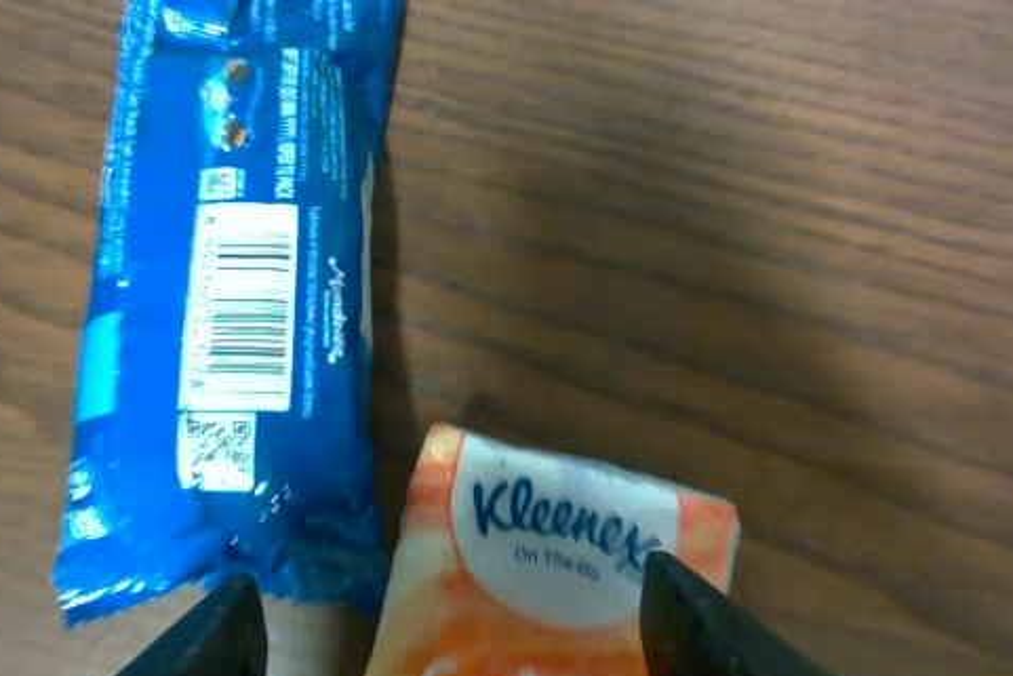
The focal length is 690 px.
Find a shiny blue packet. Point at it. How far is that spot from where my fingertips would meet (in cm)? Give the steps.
Where the fingertips would meet: at (432, 627), depth ~ 9.5 cm
Shiny blue packet: at (222, 472), depth ~ 10.4 cm
Forward = object depth - fingertip depth = 10.4 - 9.5 = 0.9 cm
Right of the fingertips ~ -3.2 cm
Down from the fingertips ~ -2.0 cm
Distance = sqrt(forward**2 + right**2 + down**2) = sqrt(0.9**2 + (-3.2)**2 + (-2.0)**2) = 3.9 cm
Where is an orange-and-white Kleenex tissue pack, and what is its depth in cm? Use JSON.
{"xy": [508, 664], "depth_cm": 10.0}
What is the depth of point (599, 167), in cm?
15.4
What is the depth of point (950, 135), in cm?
15.7
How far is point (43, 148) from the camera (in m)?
0.152
